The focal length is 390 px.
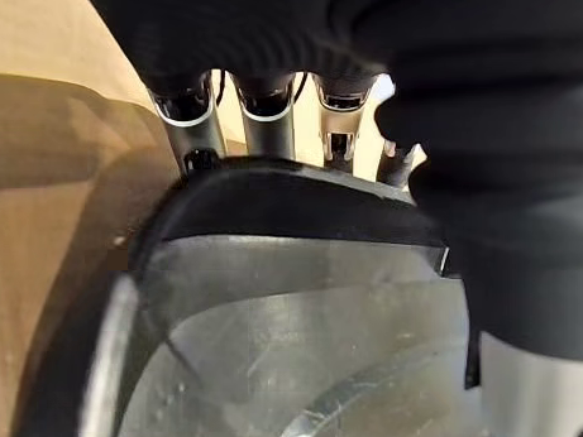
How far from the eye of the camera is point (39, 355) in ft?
0.298

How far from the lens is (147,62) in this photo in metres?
0.091

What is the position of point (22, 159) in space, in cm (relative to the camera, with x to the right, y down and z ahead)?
(-6.9, -1.5, 10.7)

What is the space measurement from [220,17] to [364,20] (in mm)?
26

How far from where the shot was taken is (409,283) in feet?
0.586

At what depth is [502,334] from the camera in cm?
5.8

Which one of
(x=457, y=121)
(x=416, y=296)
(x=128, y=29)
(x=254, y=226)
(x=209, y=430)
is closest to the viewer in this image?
(x=457, y=121)

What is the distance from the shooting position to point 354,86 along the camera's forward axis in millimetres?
116

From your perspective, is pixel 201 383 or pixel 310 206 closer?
pixel 201 383

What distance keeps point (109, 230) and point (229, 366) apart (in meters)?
0.053

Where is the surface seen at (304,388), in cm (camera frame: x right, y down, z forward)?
(0.5, 5.9, 13.0)

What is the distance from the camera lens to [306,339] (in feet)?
0.446

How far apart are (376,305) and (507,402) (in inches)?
4.00

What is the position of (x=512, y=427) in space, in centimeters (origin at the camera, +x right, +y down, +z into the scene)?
(3.7, 3.5, 6.1)

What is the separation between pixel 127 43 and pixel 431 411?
174mm

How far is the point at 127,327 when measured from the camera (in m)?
0.070

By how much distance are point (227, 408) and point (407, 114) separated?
0.312 ft

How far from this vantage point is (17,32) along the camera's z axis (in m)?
0.121

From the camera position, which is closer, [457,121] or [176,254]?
[457,121]

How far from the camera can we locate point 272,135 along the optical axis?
5.41 inches

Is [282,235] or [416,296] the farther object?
[416,296]

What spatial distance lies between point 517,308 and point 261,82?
0.090 metres

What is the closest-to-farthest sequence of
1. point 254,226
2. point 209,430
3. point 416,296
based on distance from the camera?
point 209,430 → point 254,226 → point 416,296
